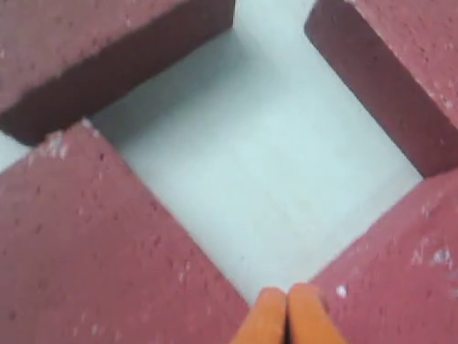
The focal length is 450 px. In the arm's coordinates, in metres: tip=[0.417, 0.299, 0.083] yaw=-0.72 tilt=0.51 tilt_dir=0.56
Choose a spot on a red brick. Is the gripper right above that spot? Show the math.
Red brick: pixel (74, 55)
Going straight down, the gripper lands at: (252, 291)
Error right in the image ≈ -0.075 m
Error up in the image ≈ 0.091 m
Image right, in the arm's axes = (cos(yaw), sin(yaw)) = (cos(-0.72), sin(-0.72)) = (0.752, -0.659)
Image up, in the arm's axes = (-sin(yaw), cos(yaw)) = (0.659, 0.752)
Move = error right × image right + error up × image up = -0.075 × (0.752, -0.659) + 0.091 × (0.659, 0.752) = (0.004, 0.118) m
Target = tip + move = (0.417, 0.299) + (0.004, 0.118) = (0.421, 0.417) m
Length of the move = √(0.004² + 0.118²) = 0.118 m
Lined up (within 0.02 m)? 0.118 ≥ 0.02, so no
